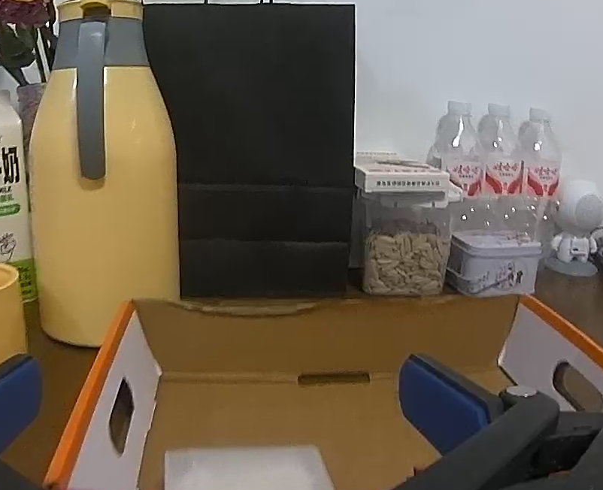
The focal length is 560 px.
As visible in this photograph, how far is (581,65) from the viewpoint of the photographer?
739 millimetres

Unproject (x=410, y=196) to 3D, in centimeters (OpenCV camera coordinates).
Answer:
(11.9, -5.1, 59.9)

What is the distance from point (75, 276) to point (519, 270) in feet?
1.65

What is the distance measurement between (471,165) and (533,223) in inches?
4.93

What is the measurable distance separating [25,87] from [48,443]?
39.7cm

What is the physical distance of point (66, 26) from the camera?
43.2 centimetres

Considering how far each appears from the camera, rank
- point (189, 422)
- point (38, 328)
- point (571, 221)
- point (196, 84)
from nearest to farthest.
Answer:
1. point (189, 422)
2. point (38, 328)
3. point (196, 84)
4. point (571, 221)

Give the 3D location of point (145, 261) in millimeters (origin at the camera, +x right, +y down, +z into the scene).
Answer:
(-138, 15, 484)

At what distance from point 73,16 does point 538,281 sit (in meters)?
0.64

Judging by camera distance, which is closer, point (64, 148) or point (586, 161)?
point (64, 148)

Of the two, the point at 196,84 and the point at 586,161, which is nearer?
the point at 196,84

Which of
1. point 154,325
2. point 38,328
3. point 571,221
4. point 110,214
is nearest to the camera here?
point 154,325

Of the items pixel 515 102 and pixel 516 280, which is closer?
pixel 516 280

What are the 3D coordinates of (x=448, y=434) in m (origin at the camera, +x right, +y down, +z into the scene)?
(0.034, 0.043, 0.121)

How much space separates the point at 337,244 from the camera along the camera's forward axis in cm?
63.0

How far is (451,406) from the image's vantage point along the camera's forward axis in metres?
0.12

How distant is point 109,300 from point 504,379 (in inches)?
13.74

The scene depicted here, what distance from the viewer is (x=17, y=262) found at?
548 mm

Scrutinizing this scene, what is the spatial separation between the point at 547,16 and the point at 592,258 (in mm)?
362

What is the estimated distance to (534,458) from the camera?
0.288ft

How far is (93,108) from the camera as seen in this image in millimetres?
395

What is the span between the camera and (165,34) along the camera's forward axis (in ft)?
1.87

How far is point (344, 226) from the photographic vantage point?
62.6cm
